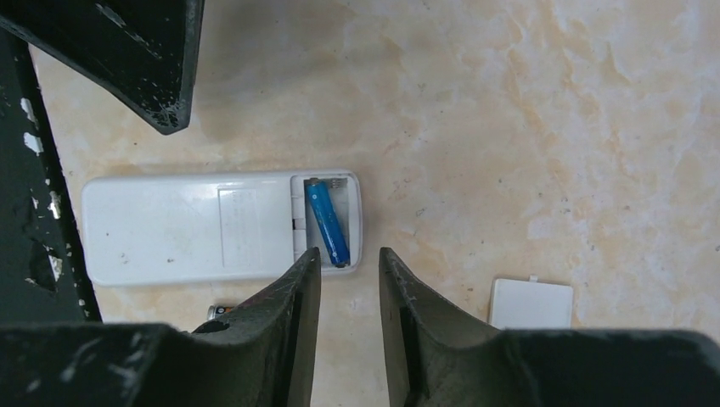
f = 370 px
Which one is deeper in the image, the white remote control at 195,226 or the loose white battery cover at 531,303?
Answer: The loose white battery cover
Check the length of the white remote control at 195,226.
Answer: 5.2 in
Could a parallel gripper set to 1 in close around the white remote control at 195,226? Write 1 for yes and 0 for no.
Answer: 0
The blue battery at 328,222 is how far from the camera?
Answer: 7.2 in
